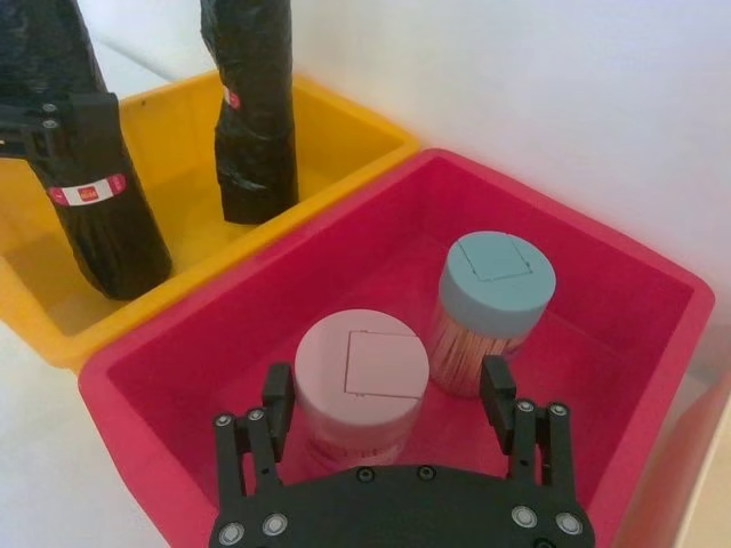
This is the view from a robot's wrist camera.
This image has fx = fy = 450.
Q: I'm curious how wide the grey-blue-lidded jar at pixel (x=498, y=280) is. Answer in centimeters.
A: 4.2 centimeters.
